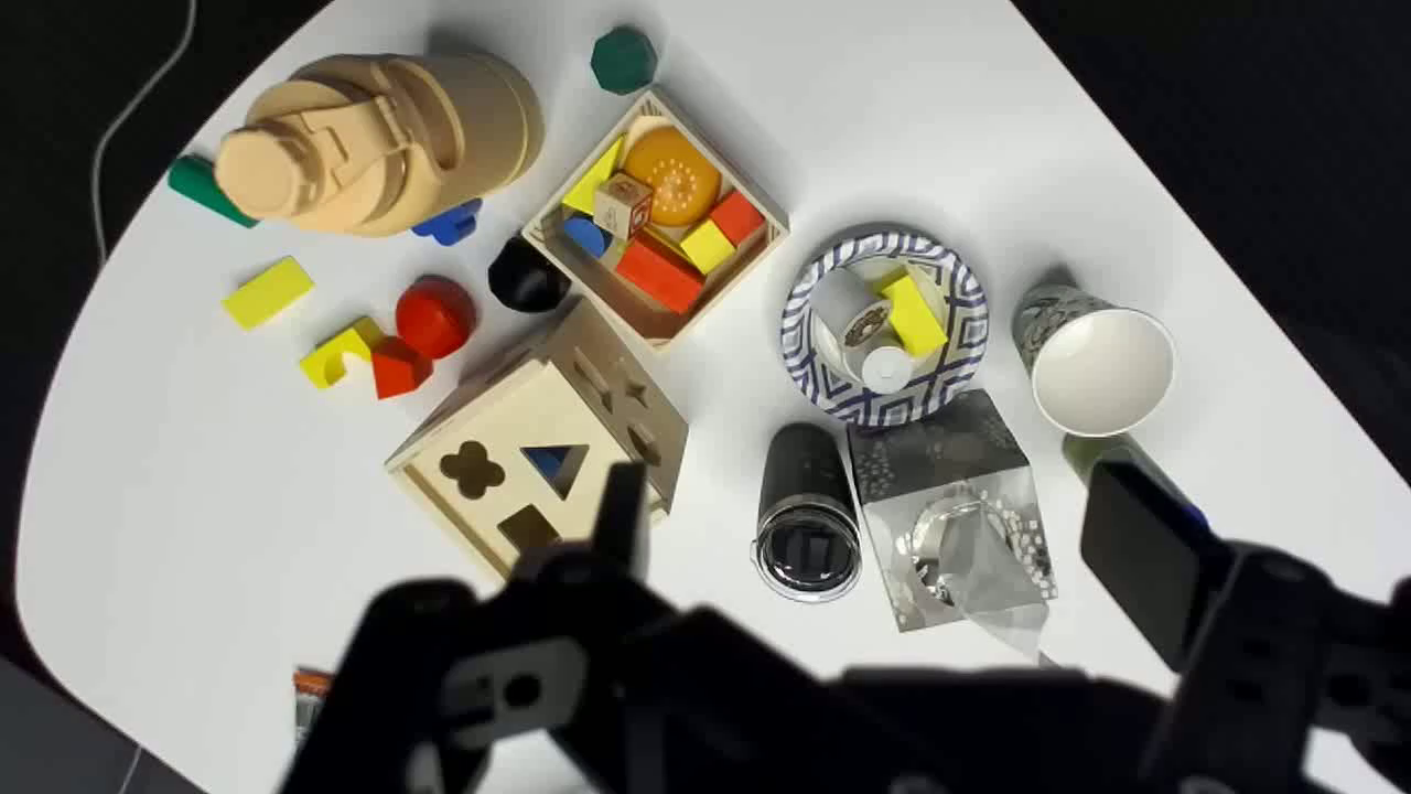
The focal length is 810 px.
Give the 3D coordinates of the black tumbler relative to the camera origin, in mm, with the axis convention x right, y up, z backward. 62, -91, -532
